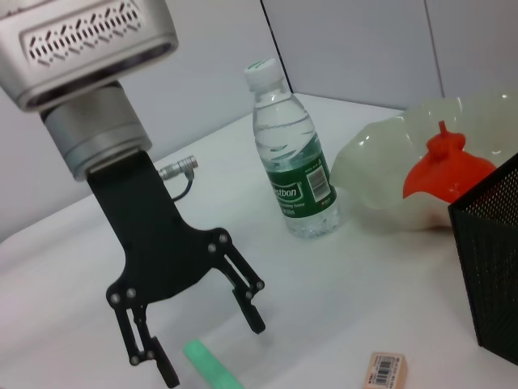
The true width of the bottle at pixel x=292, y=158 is 5.9 cm.
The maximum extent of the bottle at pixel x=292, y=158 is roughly 17.7 cm.
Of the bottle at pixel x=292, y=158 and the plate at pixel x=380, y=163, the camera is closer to the bottle.
